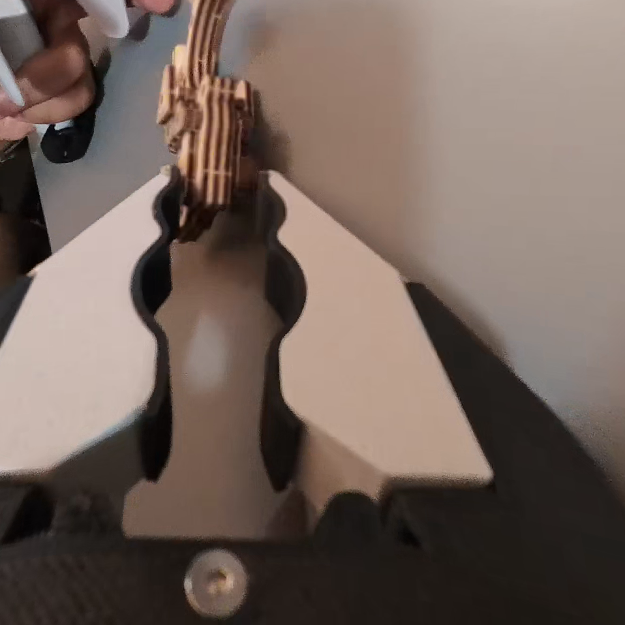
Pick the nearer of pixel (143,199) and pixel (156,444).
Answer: pixel (156,444)
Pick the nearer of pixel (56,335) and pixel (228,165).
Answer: pixel (56,335)
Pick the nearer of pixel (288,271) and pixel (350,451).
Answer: pixel (350,451)
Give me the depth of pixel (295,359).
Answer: 8.1 centimetres
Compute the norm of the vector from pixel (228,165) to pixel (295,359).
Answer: 8.1 centimetres
